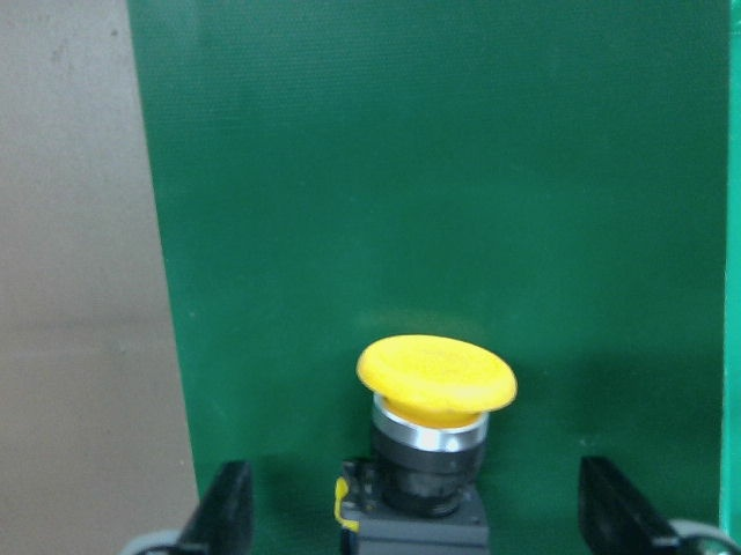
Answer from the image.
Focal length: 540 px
Quick one: depth of the outer yellow button (inches)? Roughly is fine. about 5 in
